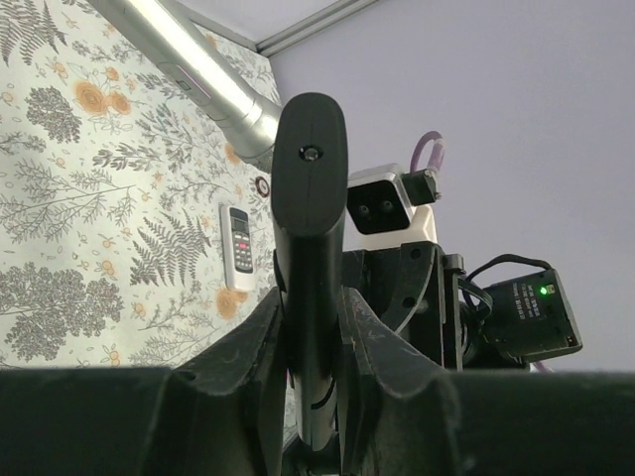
**Question:** Does the surface at (398, 344) lie farther from the camera than the surface at (371, 123)?
(a) Yes (b) No
**Answer:** (b) No

**Question:** Camera-wise, the surface at (99, 39) or the surface at (56, 323), which is closer?
(a) the surface at (56, 323) (b) the surface at (99, 39)
**Answer:** (a) the surface at (56, 323)

**Question:** I'd like to know which is nearer the camera: the surface at (537, 30) or the surface at (61, 25).
(a) the surface at (61, 25) (b) the surface at (537, 30)
**Answer:** (a) the surface at (61, 25)

**Question:** What depth would a depth sensor at the camera report for the surface at (599, 108)?
(a) 28.9 inches (b) 19.0 inches
**Answer:** (a) 28.9 inches

**Question:** If I drew a straight line from the surface at (537, 30) to the surface at (56, 323), how long would it be?
(a) 34.0 inches (b) 54.1 inches
**Answer:** (a) 34.0 inches

**Question:** Now find how far the surface at (371, 123) is from the surface at (599, 108).
(a) 16.4 inches (b) 31.9 inches
**Answer:** (a) 16.4 inches

